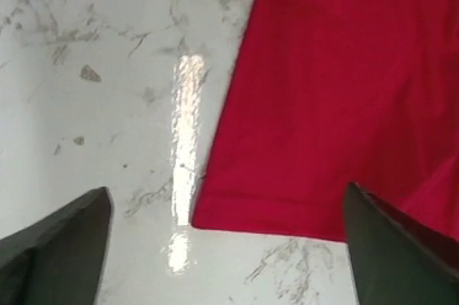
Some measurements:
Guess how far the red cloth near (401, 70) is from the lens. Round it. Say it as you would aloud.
Thirty centimetres

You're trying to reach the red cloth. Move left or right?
Right

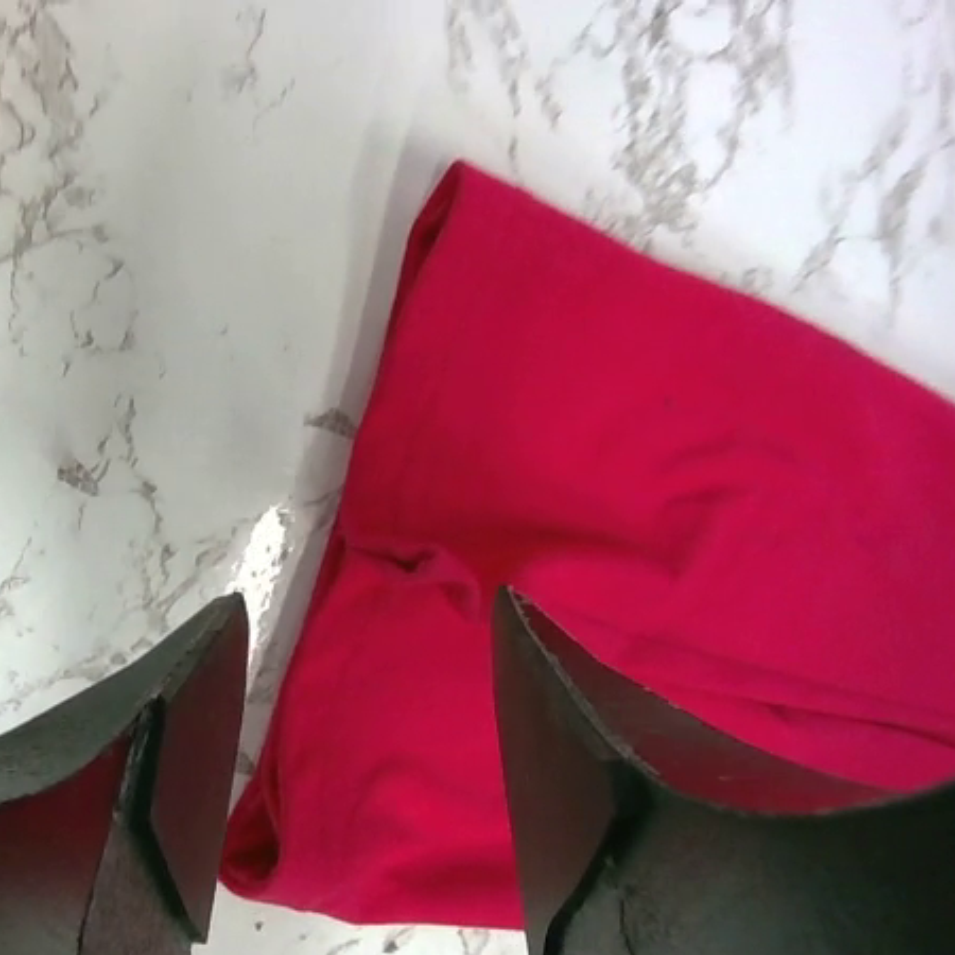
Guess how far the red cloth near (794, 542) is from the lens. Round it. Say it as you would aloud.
Twenty-eight centimetres

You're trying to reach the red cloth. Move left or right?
Right

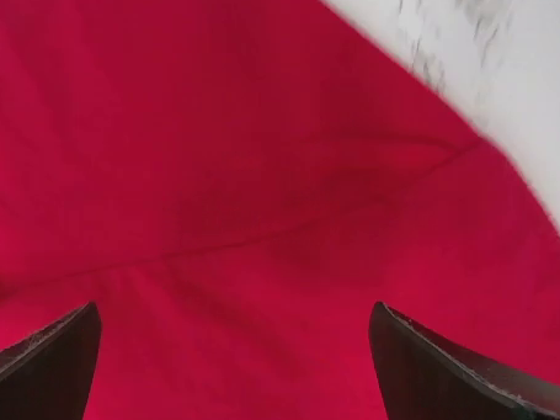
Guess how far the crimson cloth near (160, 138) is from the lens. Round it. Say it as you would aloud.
Nineteen centimetres

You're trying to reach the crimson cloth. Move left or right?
Left

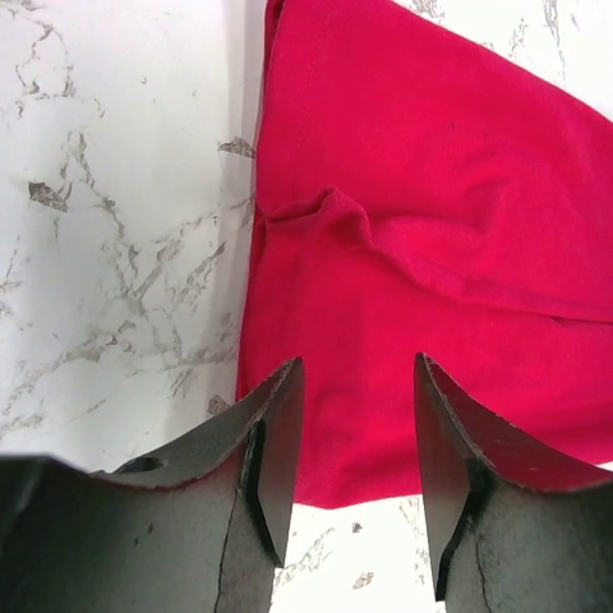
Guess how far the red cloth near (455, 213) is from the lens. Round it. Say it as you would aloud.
Twenty-three centimetres

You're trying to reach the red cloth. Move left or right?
Right

